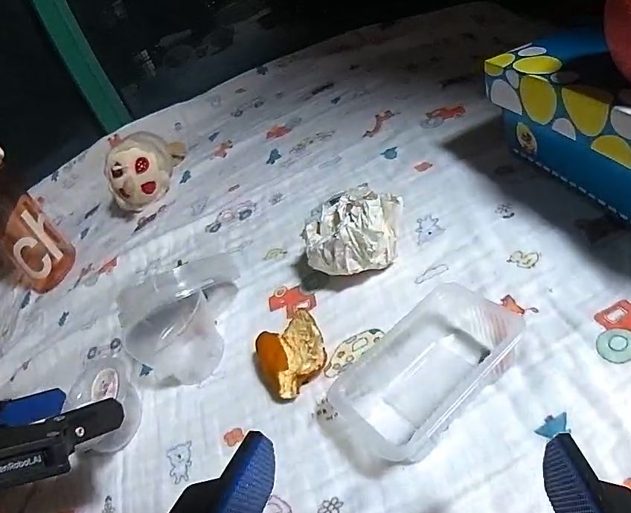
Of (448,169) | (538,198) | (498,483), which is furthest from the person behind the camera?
(448,169)

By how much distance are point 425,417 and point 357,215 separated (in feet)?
0.390

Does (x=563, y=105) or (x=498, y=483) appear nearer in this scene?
(x=498, y=483)

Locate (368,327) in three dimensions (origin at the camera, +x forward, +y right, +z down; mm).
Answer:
(268, 31, 42)

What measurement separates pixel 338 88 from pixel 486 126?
25.1cm

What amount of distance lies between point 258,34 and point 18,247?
46.8cm

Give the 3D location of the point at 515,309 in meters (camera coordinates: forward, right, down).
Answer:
(0.232, 0.108, 0.027)

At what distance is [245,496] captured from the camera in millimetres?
96

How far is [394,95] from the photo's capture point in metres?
0.492

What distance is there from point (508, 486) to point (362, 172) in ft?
0.947

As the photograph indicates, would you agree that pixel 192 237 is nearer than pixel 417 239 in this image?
No

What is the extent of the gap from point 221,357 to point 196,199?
9.54 inches

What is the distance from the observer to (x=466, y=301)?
0.250 meters

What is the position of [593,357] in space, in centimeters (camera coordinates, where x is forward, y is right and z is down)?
(18.7, 13.2, 4.6)

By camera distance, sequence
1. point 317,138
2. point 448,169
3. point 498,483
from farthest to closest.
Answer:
point 317,138 > point 448,169 > point 498,483

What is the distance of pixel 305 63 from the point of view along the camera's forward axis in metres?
0.670

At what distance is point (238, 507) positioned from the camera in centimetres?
9.1

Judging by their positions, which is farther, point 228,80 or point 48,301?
point 228,80

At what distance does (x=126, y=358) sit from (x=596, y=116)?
370 millimetres

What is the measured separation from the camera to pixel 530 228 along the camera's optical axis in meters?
0.269

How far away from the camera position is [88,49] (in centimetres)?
59.8

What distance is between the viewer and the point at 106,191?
0.667 metres

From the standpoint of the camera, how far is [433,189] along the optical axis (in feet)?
1.112
